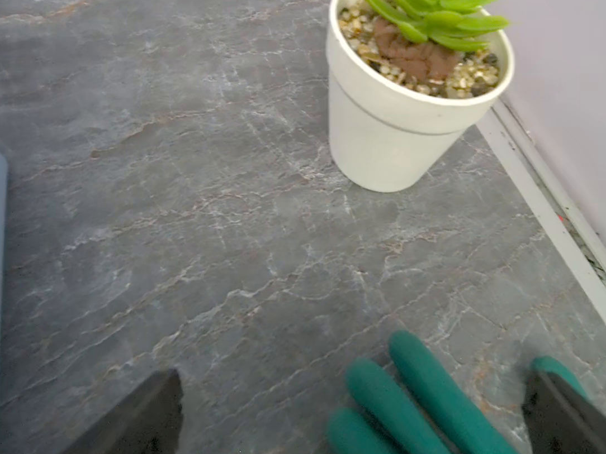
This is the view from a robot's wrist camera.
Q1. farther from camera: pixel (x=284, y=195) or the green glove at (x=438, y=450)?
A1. Pixel (x=284, y=195)

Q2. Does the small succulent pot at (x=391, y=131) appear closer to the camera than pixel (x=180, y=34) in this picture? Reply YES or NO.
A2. YES

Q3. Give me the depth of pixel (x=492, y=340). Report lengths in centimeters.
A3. 19.4 cm

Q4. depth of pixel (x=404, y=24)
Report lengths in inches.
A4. 6.1 in

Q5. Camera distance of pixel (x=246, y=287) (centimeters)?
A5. 19.5 cm

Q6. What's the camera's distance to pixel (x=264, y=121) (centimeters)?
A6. 24.4 cm

